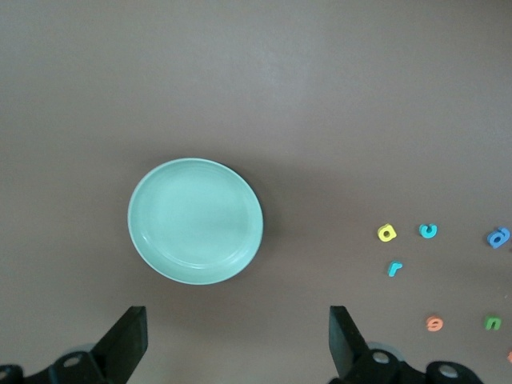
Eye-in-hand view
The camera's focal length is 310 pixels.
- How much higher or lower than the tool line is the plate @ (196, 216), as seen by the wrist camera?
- Around 0.003 m up, I think.
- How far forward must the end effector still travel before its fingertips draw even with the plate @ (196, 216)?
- Estimated 0.312 m.
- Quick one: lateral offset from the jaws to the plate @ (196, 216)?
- Estimate: 0.085 m left.
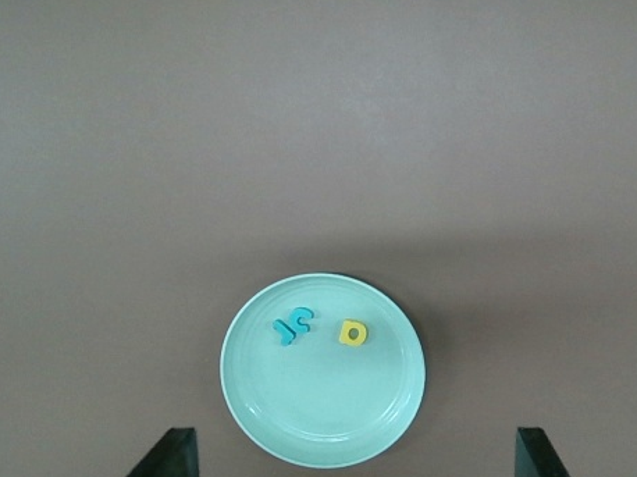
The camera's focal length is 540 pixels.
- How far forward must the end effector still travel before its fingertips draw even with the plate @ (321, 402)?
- Estimated 0.368 m.
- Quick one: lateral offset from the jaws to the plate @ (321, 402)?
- Estimate: 0.061 m left.
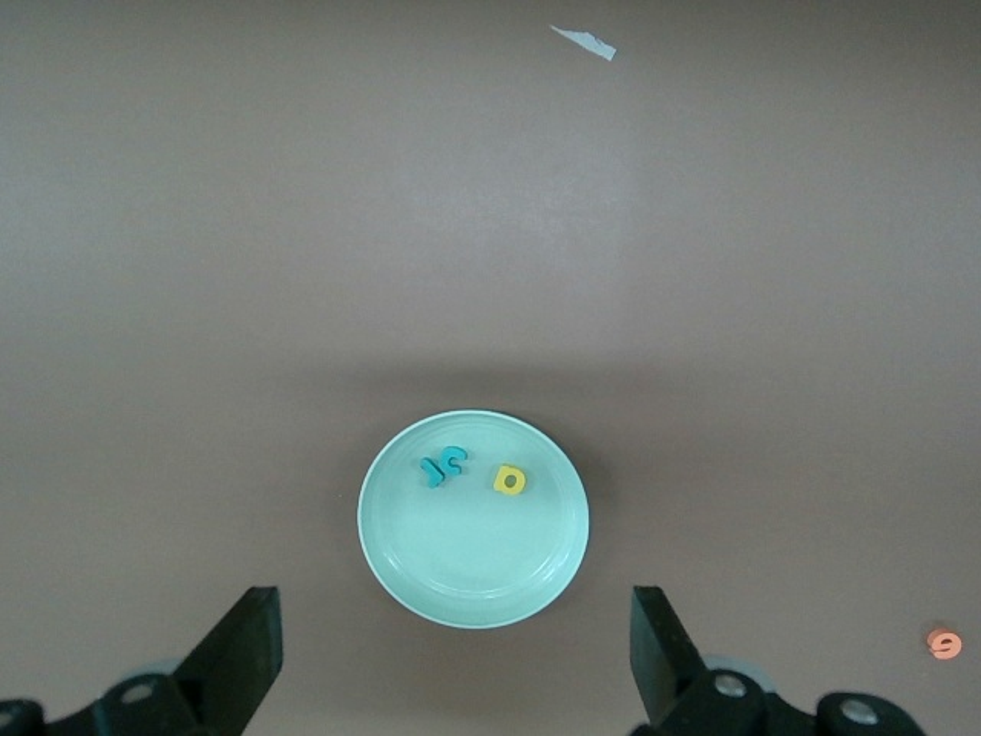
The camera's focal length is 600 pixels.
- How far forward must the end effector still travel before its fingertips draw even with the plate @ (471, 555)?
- Estimated 0.358 m.
